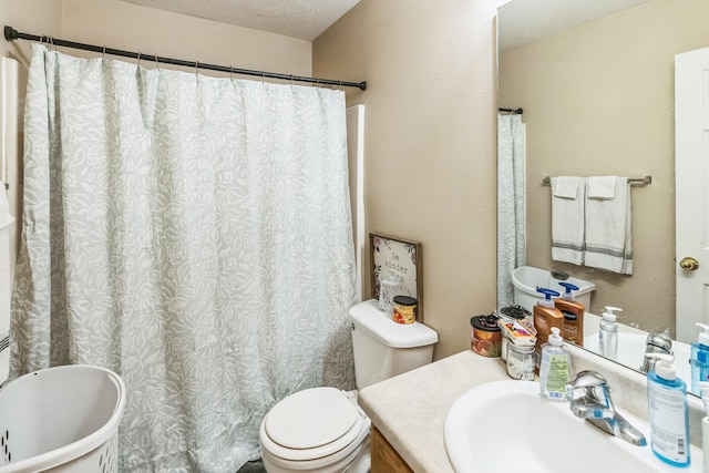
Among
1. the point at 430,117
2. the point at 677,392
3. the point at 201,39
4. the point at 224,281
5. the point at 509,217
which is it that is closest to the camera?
the point at 677,392

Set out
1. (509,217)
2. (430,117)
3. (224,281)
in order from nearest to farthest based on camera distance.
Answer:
(509,217) < (430,117) < (224,281)

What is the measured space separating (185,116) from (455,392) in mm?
1529

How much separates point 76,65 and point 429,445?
5.90 feet

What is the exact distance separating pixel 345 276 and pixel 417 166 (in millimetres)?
735

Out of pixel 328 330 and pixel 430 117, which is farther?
pixel 328 330

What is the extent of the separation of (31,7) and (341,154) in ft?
4.51

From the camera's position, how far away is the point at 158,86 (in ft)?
4.92

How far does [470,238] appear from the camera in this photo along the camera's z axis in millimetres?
1263

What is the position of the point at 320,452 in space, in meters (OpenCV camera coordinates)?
(-0.12, 0.74, 1.18)

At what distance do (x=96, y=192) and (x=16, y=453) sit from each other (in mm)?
932

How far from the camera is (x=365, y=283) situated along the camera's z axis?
195 cm

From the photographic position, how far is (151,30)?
1.89 metres

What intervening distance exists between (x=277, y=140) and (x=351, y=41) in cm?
72

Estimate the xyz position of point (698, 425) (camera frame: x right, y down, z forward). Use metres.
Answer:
(0.72, 0.39, 0.72)

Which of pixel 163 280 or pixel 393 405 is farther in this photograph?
pixel 163 280

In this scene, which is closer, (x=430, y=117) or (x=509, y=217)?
(x=509, y=217)

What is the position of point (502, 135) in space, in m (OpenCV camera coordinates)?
(0.48, -0.33, 1.13)

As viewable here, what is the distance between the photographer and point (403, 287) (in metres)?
1.61

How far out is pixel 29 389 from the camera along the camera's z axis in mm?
1196

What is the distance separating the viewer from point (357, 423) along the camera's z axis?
4.32 ft

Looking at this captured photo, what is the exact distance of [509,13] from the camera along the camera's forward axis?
1081 millimetres

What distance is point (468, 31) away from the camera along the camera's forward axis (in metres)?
1.21
